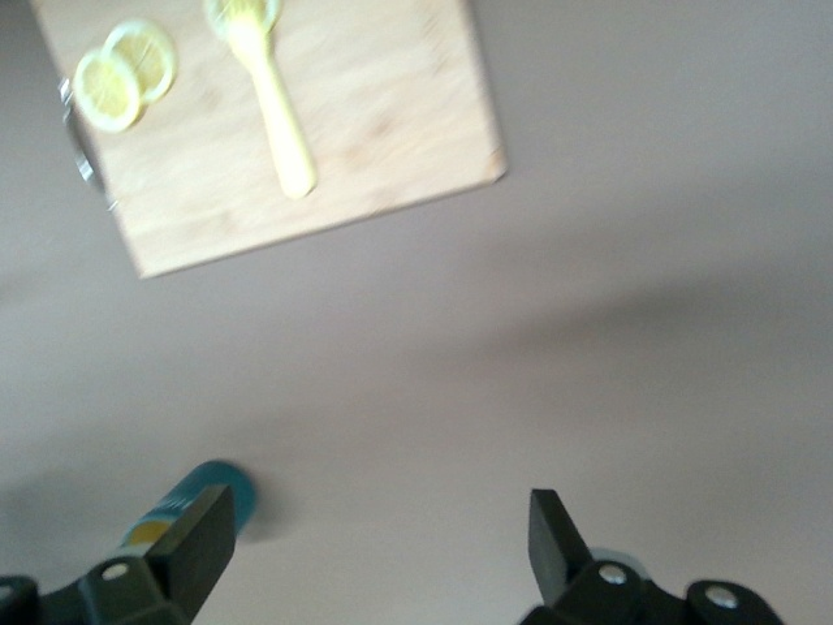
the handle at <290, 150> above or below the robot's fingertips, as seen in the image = above
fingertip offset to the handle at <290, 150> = left 9.3 cm, up 16.5 cm and forward 27.1 cm
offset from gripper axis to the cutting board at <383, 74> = left 1.5 cm and up 21.9 cm
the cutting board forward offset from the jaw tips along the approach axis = 25.6 cm
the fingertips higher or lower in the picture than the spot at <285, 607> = higher
